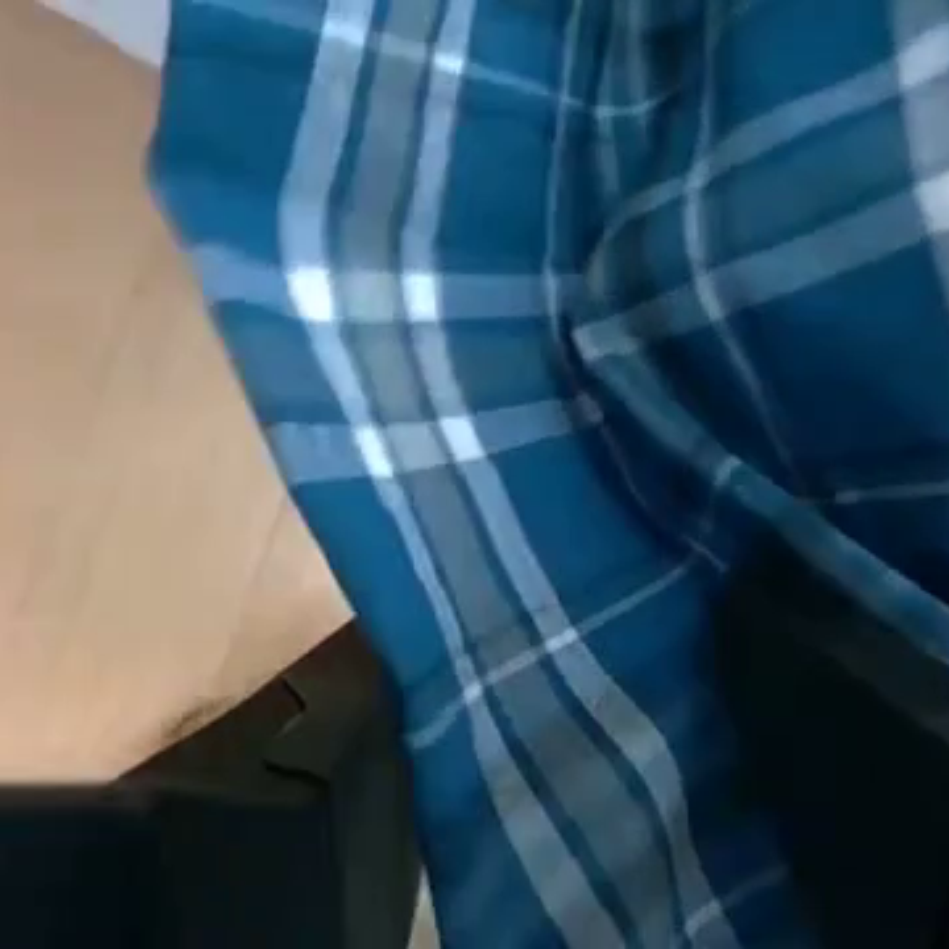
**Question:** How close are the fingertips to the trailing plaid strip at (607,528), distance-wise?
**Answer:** 15 mm.

